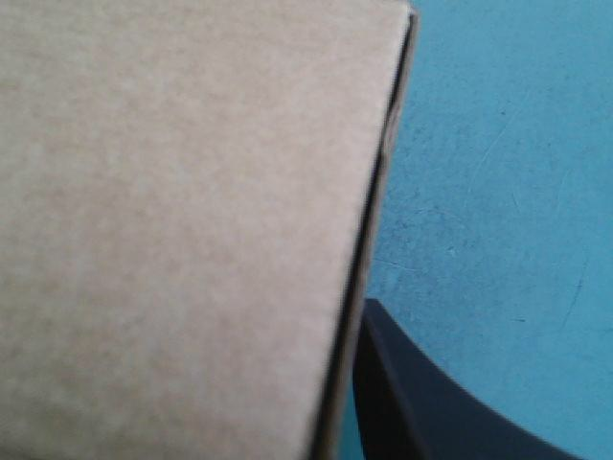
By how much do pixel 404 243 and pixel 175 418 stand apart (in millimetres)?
213

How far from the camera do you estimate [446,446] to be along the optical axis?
0.062 meters

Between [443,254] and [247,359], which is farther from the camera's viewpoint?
[443,254]

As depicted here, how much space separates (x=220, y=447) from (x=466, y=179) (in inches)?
9.48

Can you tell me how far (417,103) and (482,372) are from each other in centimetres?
15.6

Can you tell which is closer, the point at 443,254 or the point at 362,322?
the point at 362,322

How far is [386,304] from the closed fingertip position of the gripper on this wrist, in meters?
0.137

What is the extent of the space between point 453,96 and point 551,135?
0.199ft

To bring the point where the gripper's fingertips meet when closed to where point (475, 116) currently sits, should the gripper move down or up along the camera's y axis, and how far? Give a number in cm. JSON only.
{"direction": "up", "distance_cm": 8.7}

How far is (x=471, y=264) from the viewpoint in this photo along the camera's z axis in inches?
10.19

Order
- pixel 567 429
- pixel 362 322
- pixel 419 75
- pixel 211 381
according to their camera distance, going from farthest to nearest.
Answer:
pixel 419 75, pixel 567 429, pixel 362 322, pixel 211 381

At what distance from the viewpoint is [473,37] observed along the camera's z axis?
301 mm

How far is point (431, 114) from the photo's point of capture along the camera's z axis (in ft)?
0.937

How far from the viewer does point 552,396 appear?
238 mm

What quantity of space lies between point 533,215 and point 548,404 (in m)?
0.099

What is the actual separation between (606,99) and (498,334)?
0.520 ft

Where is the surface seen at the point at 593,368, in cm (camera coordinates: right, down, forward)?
(14.6, 8.1, 24.1)

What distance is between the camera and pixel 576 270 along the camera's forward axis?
25.7 centimetres

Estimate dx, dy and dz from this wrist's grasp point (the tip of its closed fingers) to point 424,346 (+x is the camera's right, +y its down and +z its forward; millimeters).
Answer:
(61, 40, 124)

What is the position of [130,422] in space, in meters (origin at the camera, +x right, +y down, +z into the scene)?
(-0.022, 0.027, 0.061)

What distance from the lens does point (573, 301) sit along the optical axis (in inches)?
9.91

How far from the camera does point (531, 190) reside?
0.271m

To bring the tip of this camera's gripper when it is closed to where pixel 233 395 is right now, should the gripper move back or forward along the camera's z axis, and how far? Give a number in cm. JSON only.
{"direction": "back", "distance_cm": 5.8}

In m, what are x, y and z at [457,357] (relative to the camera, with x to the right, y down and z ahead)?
(0.078, 0.077, 0.245)

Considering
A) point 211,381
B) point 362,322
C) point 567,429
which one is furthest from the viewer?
point 567,429

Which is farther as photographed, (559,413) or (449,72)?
(449,72)

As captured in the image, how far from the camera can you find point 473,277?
0.843ft
